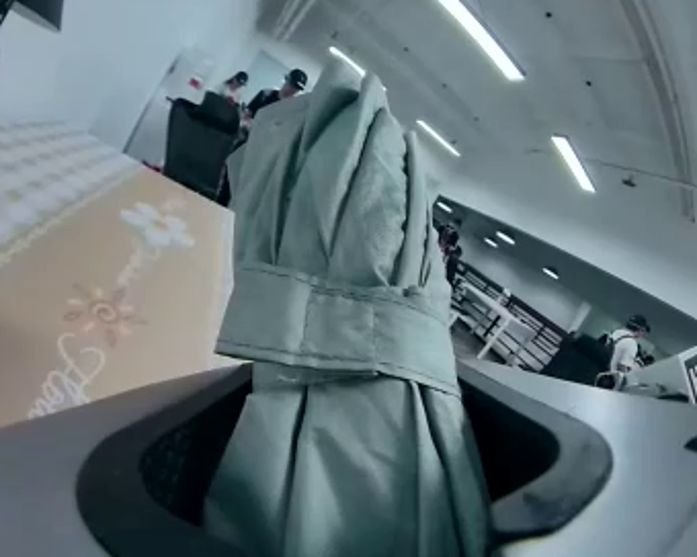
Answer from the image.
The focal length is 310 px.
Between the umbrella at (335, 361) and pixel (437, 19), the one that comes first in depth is the umbrella at (335, 361).
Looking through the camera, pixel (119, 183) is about 66.2 cm away.
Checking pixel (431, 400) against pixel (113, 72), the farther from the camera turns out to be pixel (113, 72).
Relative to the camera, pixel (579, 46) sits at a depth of 213.5 cm.
